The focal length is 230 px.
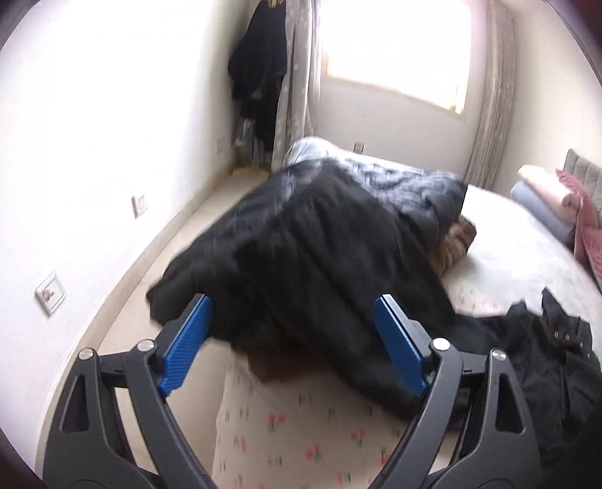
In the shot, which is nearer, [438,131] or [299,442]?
[299,442]

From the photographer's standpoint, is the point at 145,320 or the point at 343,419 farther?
the point at 145,320

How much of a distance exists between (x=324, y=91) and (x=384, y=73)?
52.7 cm

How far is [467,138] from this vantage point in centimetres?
150.6

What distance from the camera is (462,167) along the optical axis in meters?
1.635

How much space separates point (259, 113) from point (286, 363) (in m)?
1.615

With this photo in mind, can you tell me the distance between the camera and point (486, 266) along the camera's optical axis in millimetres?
359

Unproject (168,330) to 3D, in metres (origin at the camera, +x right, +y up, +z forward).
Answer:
(-0.048, -0.032, 0.075)

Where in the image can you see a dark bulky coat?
(309, 263)

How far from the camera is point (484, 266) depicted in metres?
0.360

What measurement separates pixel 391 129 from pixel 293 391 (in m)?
1.957

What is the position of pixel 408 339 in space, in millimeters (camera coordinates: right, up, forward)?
(42, -34, 72)

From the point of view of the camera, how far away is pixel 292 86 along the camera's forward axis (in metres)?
1.294

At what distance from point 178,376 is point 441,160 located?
2240mm

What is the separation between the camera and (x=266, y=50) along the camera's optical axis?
42.64 inches

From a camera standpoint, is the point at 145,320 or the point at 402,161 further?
the point at 402,161

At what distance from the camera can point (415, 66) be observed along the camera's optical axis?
1.260 metres

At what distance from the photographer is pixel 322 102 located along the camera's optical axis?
5.011 ft
